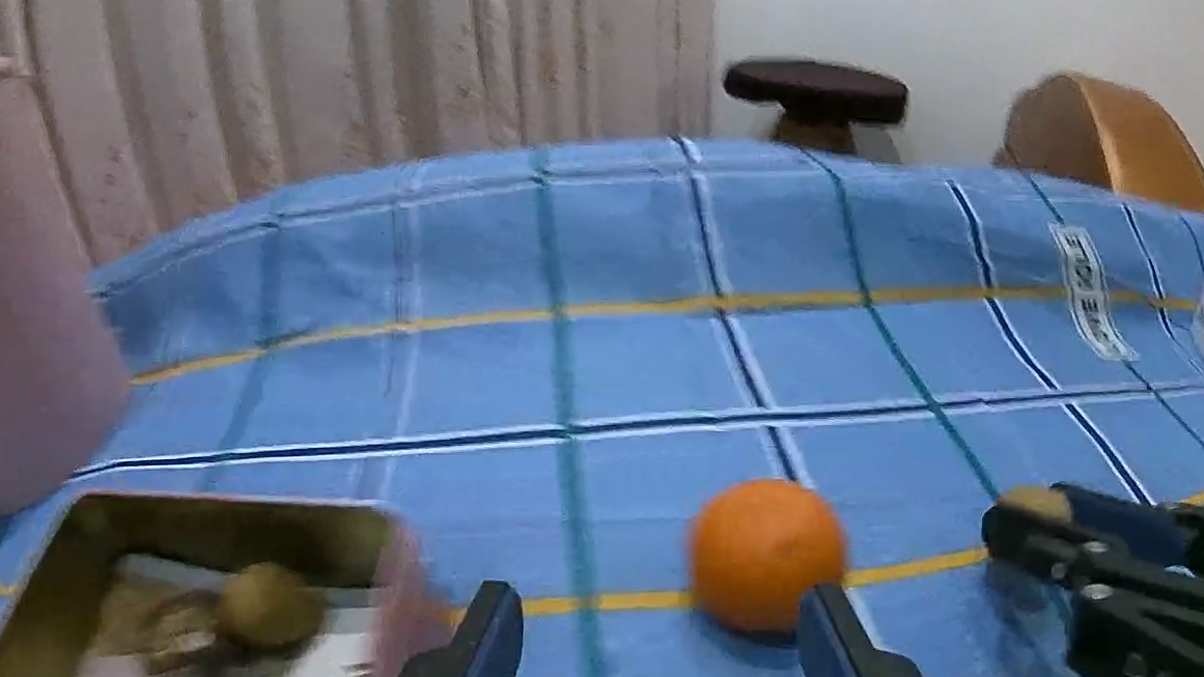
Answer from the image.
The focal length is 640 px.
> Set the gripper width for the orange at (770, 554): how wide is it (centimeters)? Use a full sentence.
The real-world width of the orange at (770, 554) is close to 4.4cm.
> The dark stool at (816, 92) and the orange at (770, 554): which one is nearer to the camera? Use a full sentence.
Of the orange at (770, 554) and the dark stool at (816, 92), the one nearer the lens is the orange.
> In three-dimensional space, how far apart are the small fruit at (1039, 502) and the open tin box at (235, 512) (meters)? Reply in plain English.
Straight-line distance, the small fruit at (1039, 502) to the open tin box at (235, 512): 0.250m.
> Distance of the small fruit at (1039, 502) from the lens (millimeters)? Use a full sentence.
Measured from the camera, the small fruit at (1039, 502) is 176mm away.
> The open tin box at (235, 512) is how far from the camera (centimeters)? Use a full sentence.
Looking through the camera, the open tin box at (235, 512) is about 16.2cm away.
